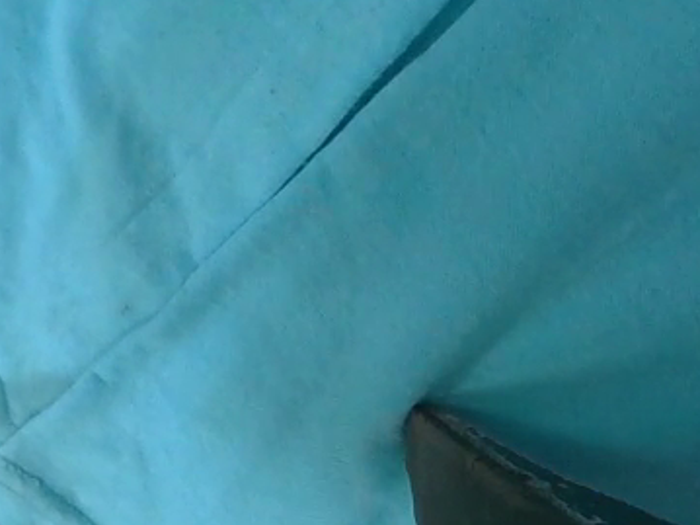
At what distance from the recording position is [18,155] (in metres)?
0.180

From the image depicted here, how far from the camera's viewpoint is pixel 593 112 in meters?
0.125

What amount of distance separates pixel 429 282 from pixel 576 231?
0.081ft

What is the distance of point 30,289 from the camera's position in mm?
191

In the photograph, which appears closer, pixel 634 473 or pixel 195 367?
pixel 634 473

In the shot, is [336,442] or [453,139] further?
[336,442]

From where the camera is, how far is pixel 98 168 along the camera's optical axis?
0.564 feet

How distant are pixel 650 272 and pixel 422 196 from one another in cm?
3.5

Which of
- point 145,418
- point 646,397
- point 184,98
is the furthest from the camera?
point 145,418

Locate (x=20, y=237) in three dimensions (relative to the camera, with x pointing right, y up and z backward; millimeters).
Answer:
(-77, 6, -187)

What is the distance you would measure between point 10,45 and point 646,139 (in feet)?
0.414

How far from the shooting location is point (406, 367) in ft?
0.496

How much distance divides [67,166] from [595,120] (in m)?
0.107

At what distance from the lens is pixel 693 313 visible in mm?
128

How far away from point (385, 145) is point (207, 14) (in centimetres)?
4.0

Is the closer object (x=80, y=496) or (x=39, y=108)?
(x=39, y=108)

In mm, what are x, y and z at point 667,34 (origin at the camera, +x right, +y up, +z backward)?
(39, 29, -118)

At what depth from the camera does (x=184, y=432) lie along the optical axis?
18.2 cm

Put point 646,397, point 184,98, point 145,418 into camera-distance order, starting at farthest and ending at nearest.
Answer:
point 145,418 > point 184,98 > point 646,397

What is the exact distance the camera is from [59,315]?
0.189 m

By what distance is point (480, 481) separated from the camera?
4.74 inches

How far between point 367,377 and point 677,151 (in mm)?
63

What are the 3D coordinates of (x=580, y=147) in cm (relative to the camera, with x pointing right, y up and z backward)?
(3.1, 1.6, -12.7)
